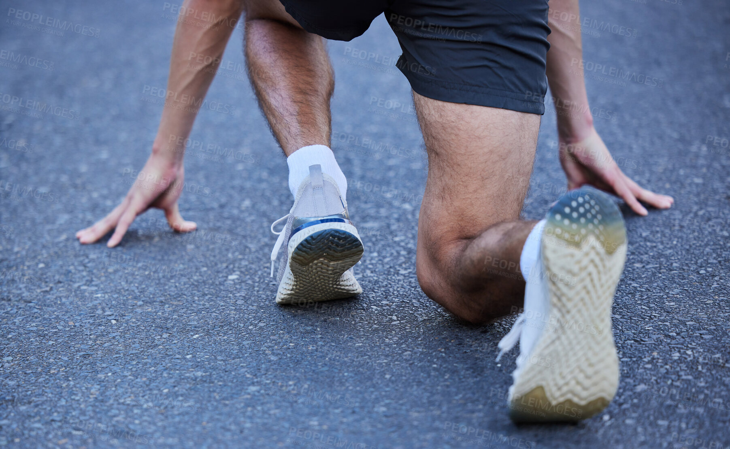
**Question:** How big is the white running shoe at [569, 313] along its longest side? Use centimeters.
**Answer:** 26.9

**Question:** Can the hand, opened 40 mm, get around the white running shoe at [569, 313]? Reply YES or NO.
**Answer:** NO

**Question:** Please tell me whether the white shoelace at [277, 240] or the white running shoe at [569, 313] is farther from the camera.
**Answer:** white shoelace

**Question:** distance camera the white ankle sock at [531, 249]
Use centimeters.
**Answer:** 119.0

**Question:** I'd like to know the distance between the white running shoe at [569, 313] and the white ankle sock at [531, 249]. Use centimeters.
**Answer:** 9.3

